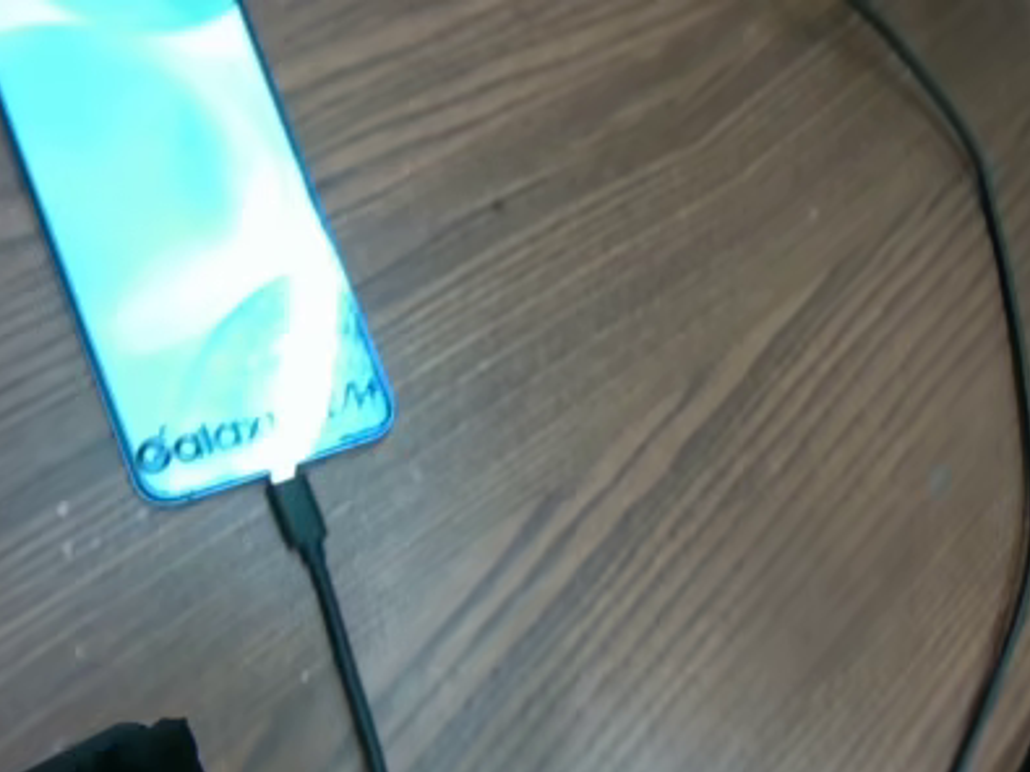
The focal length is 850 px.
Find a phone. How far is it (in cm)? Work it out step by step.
Position in the image: (196, 256)
Edge pixels: (58, 262), (303, 174)
Span in the image = √((303 − 58)² + (262 − 174)²) = 260 px
Real span ≈ 7.3 cm
Distance from the camera = focal length × real span ÷ span in the image = 850 × 7.3 ÷ 260 = 23.9 cm
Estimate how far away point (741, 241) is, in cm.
32.9
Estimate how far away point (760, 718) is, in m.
0.299
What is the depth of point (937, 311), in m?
0.362
